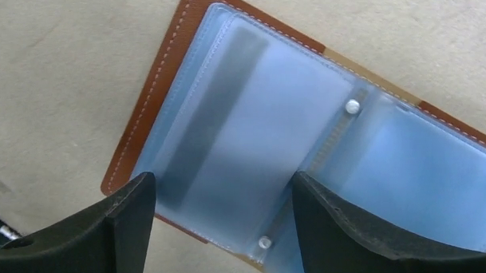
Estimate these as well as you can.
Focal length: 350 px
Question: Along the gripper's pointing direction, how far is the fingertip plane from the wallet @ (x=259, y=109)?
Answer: 0.018 meters

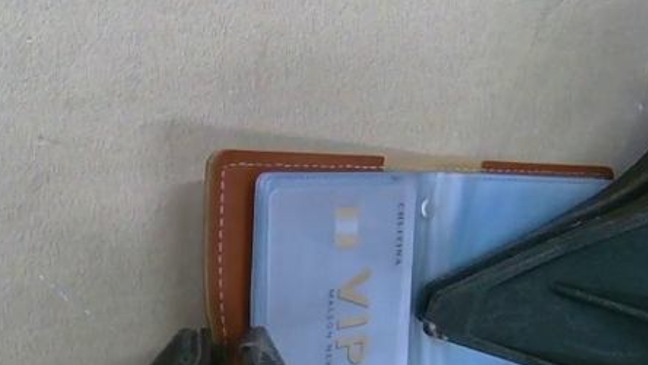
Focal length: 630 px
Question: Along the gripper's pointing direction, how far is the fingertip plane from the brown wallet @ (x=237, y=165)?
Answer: 0.033 meters

